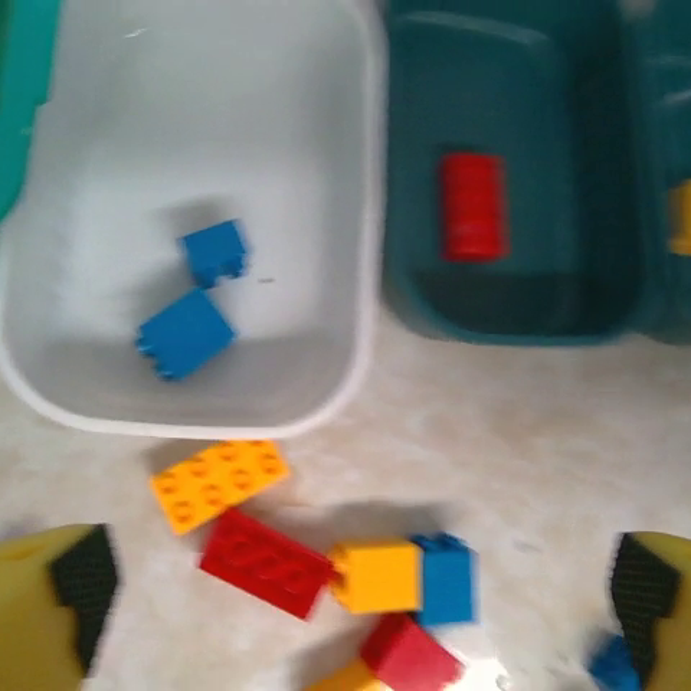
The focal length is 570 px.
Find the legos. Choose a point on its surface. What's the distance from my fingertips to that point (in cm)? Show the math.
Where the fingertips would meet: pixel (363, 556), depth ≈ 9.4 cm
Legos: pixel (262, 559), depth ≈ 28.7 cm
Ahead = object depth − fingertip depth = 28.7 − 9.4 = 19.3 cm
Right of the fingertips ≈ -5.0 cm
Down from the fingertips ≈ 7.2 cm
Distance = √(ahead² + right² + down²) = √(19.3² + (-5.0)² + 7.2²) = 21.2 cm
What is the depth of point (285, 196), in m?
0.333
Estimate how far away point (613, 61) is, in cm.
35.5
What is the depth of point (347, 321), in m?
0.286
